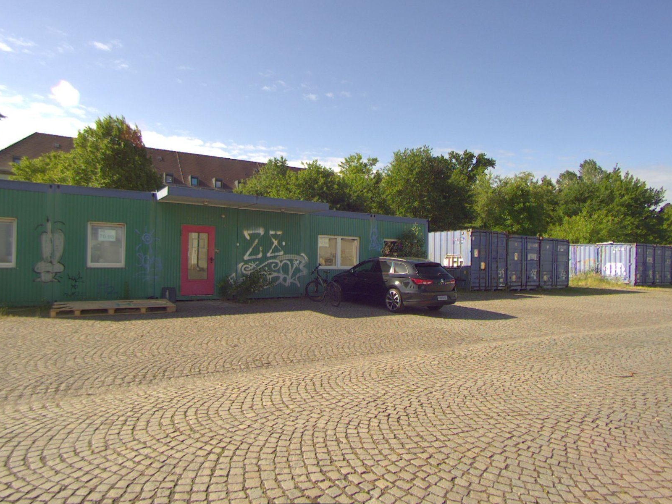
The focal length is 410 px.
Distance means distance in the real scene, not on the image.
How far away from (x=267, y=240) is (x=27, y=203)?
6.51 meters

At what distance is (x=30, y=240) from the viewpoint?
9827 mm

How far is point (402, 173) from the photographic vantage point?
152 ft

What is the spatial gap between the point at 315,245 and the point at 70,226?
24.5ft

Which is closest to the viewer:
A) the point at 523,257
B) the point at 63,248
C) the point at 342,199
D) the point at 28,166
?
the point at 63,248

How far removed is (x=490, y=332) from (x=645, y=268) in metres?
25.3

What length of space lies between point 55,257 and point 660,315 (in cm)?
1687

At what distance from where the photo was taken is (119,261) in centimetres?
1105

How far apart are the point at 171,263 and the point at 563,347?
9.85 meters

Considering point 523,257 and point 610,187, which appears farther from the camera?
point 610,187

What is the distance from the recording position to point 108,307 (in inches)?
361

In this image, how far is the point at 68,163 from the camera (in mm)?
32839

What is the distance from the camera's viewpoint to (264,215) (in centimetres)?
1342

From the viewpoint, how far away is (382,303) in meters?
12.7

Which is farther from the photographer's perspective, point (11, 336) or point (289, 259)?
point (289, 259)

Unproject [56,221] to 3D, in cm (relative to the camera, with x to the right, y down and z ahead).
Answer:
(-708, -75, 1013)

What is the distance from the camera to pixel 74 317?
8.68m

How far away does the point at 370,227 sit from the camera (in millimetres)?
15956

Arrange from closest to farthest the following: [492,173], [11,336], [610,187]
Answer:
[11,336] → [492,173] → [610,187]

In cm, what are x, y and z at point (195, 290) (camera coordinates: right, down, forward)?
(-421, 109, 1215)

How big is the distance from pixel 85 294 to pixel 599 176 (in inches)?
3111

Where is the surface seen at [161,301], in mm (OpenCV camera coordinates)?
(-4465, 1217, 10331)

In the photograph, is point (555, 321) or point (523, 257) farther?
point (523, 257)
